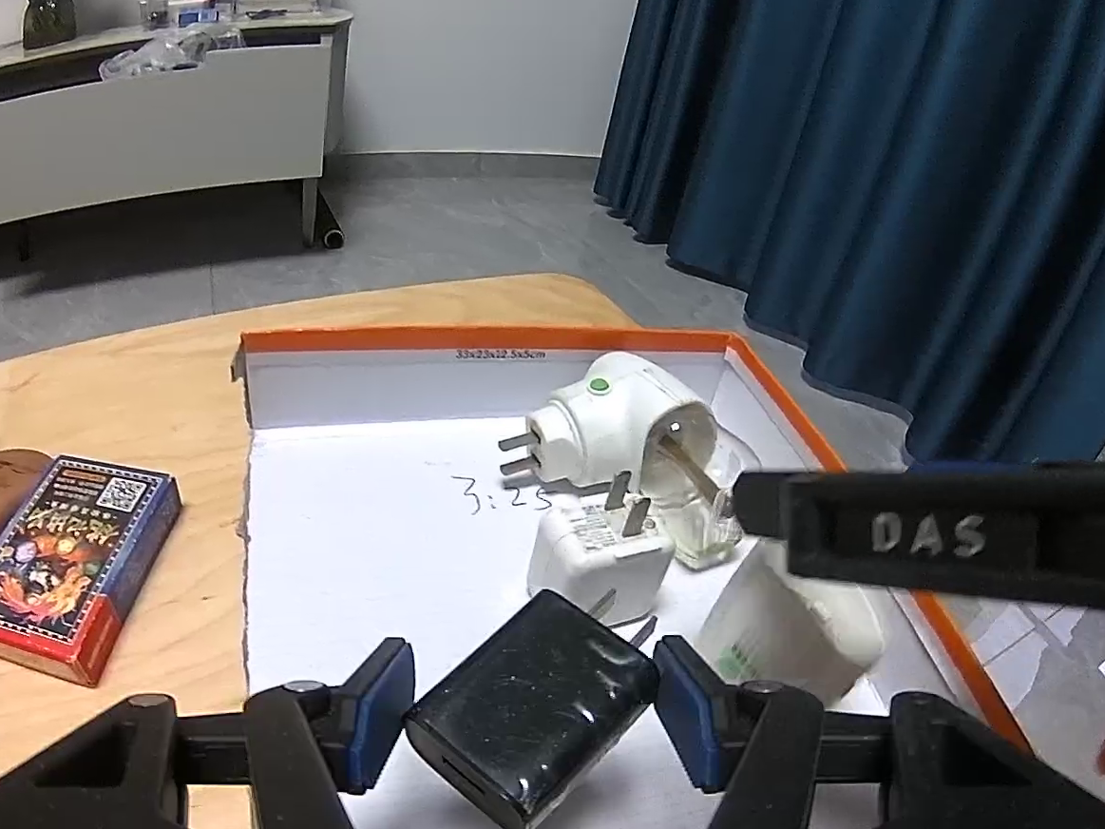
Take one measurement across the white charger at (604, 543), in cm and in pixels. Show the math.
Actual size ≈ 4.5 cm
Opposite edges: (540, 518), (667, 568)
Size in the image = √((667 - 540)² + (568 - 518)²) = 136 px
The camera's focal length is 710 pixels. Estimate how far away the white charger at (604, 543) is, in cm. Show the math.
Depth = focal length × actual size / size in the image = 710 × 4.5 / 136 = 23.5 cm
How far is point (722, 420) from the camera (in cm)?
33.5
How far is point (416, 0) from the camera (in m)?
1.267
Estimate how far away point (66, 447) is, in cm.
26.6
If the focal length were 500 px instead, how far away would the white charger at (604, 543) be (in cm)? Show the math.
Depth = focal length × actual size / size in the image = 500 × 4.5 / 136 = 16.5 cm
